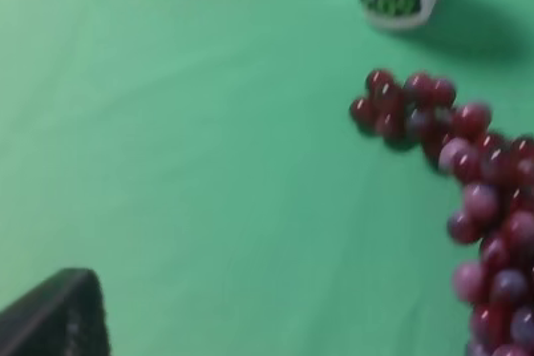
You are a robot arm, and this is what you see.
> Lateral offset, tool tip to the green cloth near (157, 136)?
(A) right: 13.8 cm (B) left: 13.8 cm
(B) left: 13.8 cm
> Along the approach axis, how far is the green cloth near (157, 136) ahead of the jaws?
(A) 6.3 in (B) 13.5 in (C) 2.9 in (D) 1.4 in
(B) 13.5 in
